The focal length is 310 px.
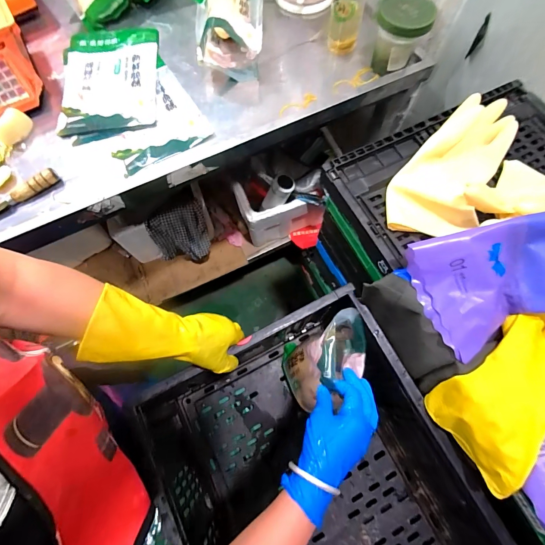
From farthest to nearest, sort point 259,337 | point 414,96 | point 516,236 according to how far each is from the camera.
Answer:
point 414,96 > point 259,337 > point 516,236

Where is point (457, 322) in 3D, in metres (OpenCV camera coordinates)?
(0.229, 0.061, 0.384)

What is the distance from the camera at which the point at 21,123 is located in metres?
0.60

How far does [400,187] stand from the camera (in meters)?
0.47

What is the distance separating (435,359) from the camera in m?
0.41

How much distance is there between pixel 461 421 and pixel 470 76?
2.057 ft

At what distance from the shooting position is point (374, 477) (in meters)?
0.59

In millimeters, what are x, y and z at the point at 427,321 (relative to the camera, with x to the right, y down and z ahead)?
(202, 63, 402)

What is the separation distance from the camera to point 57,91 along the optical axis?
65.7cm

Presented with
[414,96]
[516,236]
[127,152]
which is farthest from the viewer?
[414,96]

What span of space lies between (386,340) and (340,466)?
0.19 m

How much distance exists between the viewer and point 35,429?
0.679 ft

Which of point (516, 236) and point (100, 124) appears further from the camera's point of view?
point (100, 124)

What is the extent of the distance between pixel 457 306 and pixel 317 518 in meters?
0.29

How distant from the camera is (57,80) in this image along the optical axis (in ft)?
2.15

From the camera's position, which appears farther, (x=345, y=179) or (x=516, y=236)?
(x=345, y=179)

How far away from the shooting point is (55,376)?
0.25 m

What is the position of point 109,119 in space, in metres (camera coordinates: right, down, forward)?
(-0.328, -0.307, 0.608)

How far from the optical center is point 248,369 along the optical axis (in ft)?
2.19

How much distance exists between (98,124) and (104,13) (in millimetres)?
302

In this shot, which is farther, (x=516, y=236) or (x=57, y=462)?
(x=516, y=236)

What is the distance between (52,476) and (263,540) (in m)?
0.23

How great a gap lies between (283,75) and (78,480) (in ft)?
2.48
